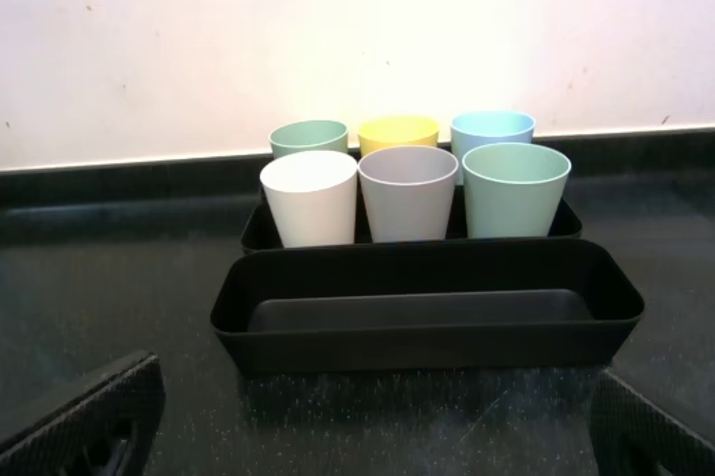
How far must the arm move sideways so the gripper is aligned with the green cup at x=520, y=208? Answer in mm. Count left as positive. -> -103
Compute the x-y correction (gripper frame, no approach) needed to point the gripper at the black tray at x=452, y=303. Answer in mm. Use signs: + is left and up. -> -60, -109
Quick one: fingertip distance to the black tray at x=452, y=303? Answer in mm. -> 246
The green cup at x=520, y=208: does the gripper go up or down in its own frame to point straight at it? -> down
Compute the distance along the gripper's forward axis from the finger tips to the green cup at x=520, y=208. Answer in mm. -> 230
